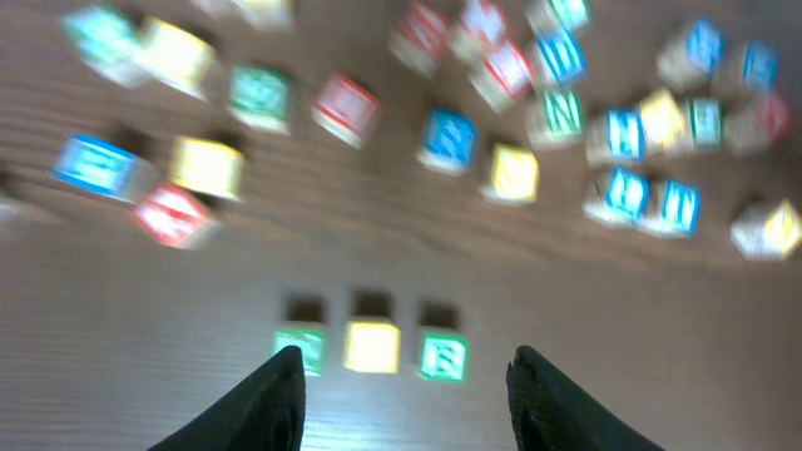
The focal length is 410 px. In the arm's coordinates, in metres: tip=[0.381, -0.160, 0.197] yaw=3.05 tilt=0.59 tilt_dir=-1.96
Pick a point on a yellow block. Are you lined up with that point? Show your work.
Yellow block: pixel (371, 337)
Going straight down, the gripper lands at: (348, 300)
Error right in the image ≈ 0.013 m
Error up in the image ≈ -0.021 m
Image right, in the arm's axes = (cos(yaw), sin(yaw)) = (cos(3.05), sin(3.05)) = (-0.996, 0.091)
Image up, in the arm's axes = (-sin(yaw), cos(yaw)) = (-0.091, -0.996)
Move = error right × image right + error up × image up = 0.013 × (-0.996, 0.091) + (-0.021) × (-0.091, -0.996) = (-0.011, 0.022) m
New position = tip + move = (0.381, -0.160) + (-0.011, 0.022) = (0.370, -0.138) m
Distance to move = √((-0.011)² + 0.022²) = 0.025 m
Lined up (within 0.02 m)? 0.025 ≥ 0.02, so no
